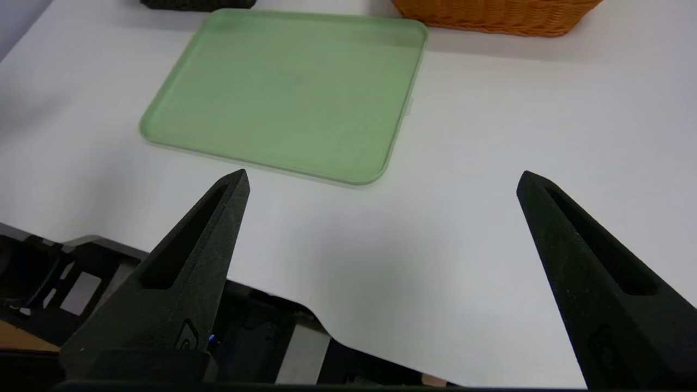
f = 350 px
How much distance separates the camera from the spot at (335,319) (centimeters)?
About 35.8 cm from the camera.
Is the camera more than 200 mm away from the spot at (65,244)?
Yes.
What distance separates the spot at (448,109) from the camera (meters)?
0.438 m from the camera.
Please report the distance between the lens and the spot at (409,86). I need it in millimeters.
Depth: 462 mm.
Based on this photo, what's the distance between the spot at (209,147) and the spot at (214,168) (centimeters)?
3.5 cm or so.
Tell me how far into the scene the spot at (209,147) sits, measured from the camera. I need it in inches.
18.9 in or so.
